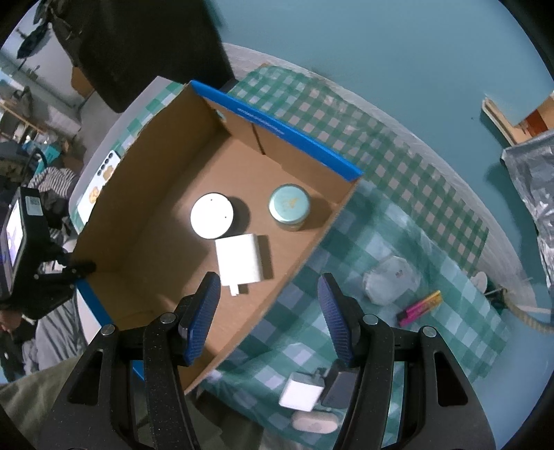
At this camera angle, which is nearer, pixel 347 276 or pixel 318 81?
pixel 347 276

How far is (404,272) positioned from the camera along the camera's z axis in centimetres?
22.5

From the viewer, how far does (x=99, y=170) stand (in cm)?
33.4

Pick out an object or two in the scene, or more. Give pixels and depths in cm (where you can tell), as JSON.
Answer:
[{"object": "dark adapter", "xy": [339, 388], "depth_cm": 19.7}, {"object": "pink bar", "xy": [420, 310], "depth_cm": 22.2}, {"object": "white case", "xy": [313, 422]}, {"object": "white cube charger", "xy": [301, 393], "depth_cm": 21.1}]

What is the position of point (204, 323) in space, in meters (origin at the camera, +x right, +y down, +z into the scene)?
(-0.028, 0.045, 0.086)

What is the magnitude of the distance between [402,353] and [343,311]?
0.108ft

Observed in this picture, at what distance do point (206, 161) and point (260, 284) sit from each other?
0.634 feet

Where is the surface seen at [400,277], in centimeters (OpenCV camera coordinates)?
(16.6, 6.7, 22.5)

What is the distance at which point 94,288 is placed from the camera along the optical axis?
0.692ft

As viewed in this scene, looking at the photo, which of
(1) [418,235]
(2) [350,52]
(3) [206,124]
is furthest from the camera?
(2) [350,52]

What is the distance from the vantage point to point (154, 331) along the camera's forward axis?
6.6 cm

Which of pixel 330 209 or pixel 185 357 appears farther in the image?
pixel 330 209

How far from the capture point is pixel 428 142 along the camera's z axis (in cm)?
50.8

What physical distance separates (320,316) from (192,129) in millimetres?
304

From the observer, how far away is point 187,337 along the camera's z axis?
69mm

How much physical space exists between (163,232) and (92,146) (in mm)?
1874

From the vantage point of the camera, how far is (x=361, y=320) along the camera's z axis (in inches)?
2.91

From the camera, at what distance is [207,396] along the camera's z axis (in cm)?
24.7
